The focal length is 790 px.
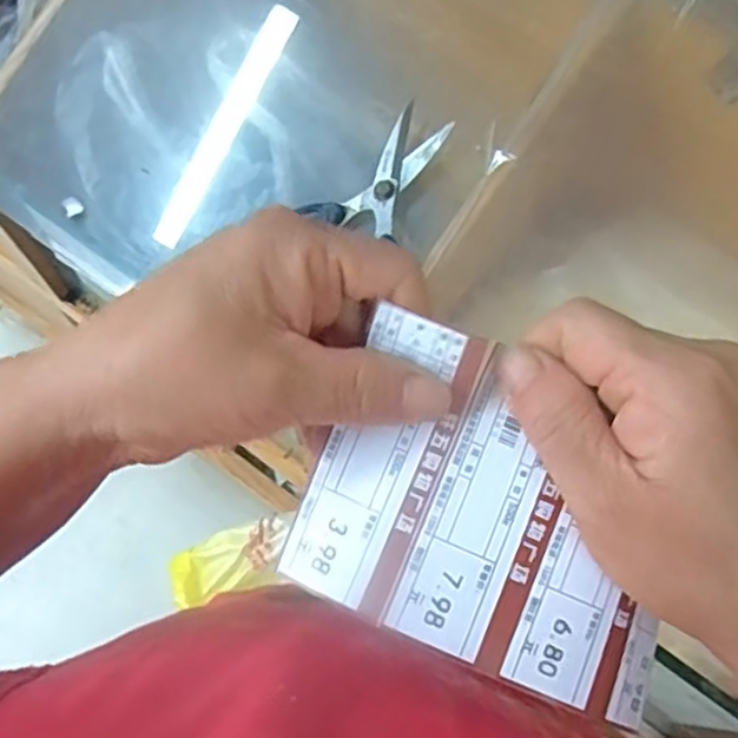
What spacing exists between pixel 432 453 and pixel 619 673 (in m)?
0.090

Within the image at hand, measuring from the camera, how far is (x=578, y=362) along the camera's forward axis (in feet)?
0.764

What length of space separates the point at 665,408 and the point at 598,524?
38 millimetres

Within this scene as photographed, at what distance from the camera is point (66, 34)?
0.639 m

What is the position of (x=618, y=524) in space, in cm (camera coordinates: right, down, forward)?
(6.9, 4.3, 22.1)

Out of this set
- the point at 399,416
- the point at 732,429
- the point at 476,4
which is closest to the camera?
the point at 732,429

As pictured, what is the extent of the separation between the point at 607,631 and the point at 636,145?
0.501m

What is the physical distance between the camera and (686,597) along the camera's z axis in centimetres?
21.9

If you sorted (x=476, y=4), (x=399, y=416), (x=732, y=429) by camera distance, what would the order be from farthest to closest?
(x=476, y=4) → (x=399, y=416) → (x=732, y=429)

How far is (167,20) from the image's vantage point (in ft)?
2.109

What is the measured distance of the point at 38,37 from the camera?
2.102 ft

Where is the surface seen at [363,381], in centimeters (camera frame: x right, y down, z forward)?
(-0.2, 0.4, 23.1)

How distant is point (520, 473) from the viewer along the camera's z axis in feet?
0.807

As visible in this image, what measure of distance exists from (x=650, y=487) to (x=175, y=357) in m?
0.134

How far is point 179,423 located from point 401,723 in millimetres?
114

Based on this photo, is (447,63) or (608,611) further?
(447,63)

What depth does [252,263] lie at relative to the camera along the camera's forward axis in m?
0.224

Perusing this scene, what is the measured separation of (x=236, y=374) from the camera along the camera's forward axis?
0.219 meters

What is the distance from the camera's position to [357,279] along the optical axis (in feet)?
0.778

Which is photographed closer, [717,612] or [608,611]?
[717,612]

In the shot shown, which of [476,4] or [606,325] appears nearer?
[606,325]

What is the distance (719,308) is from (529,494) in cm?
50.1

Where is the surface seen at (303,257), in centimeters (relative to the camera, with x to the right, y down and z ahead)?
(-1.9, -3.2, 22.7)
